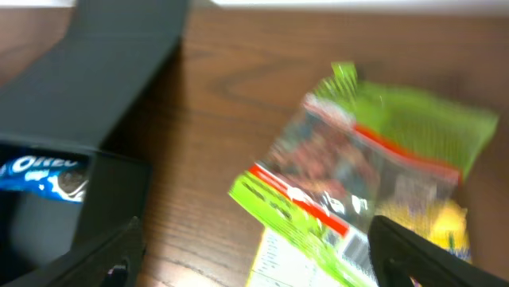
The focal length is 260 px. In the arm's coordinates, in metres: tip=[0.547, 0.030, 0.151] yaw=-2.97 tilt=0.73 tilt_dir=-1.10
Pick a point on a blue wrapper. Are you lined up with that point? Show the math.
Blue wrapper: at (50, 176)
Where the gripper would land if lowered straight down: (288, 224)
Offset right in the picture ≈ -0.248 m
Offset up in the picture ≈ 0.042 m
Picture right, in the arm's axes = (cos(yaw), sin(yaw)) = (cos(-2.97), sin(-2.97)) = (-0.985, -0.171)
Picture up, in the arm's axes = (-sin(yaw), cos(yaw)) = (0.171, -0.985)
Move = offset right * picture right + offset up * picture up = -0.248 * (-0.985, -0.171) + 0.042 * (0.171, -0.985) = (0.251, 0.001) m
New position = tip + move = (0.547, 0.030) + (0.251, 0.001) = (0.798, 0.031) m
Length of the move = sqrt(0.251^2 + 0.001^2) = 0.251 m
Lined up (within 0.02 m)? 0.251 >= 0.02, so no
